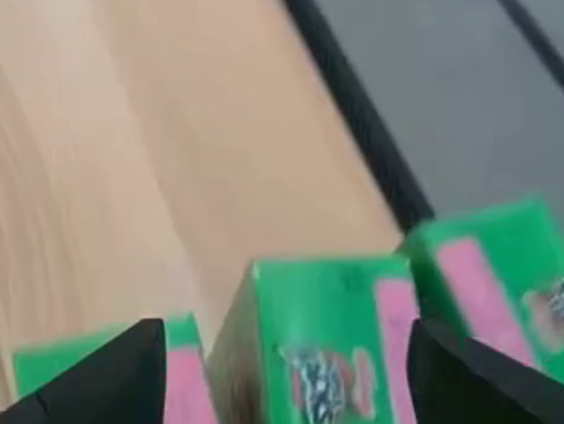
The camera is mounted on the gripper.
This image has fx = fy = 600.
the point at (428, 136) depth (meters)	1.67
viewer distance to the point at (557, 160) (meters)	1.73
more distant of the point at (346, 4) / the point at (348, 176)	point at (346, 4)
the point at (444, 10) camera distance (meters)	1.90
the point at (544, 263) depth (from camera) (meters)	0.17
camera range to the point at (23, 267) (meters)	0.26
